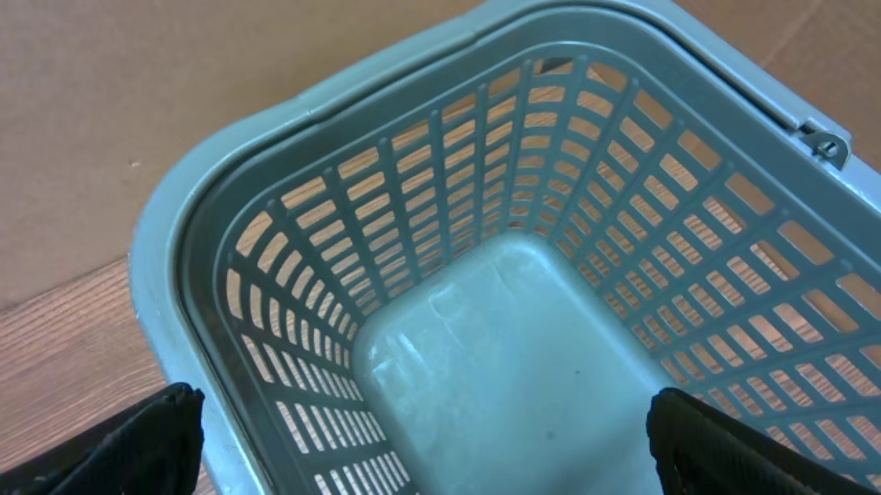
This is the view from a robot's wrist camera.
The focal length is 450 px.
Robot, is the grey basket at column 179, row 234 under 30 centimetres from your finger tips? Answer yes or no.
yes

